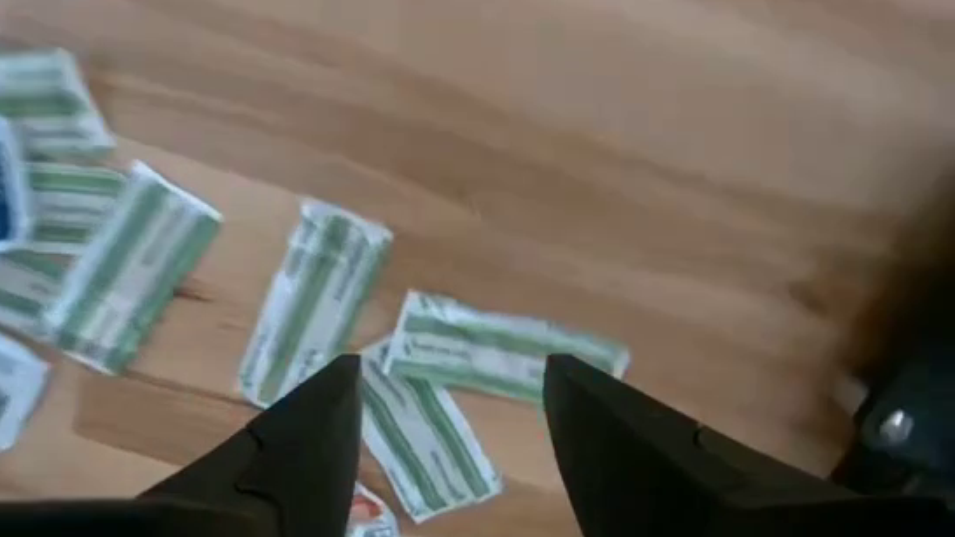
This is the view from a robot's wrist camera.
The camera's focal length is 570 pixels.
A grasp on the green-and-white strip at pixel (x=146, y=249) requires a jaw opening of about 0.034m.
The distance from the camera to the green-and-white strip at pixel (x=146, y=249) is 0.207m.
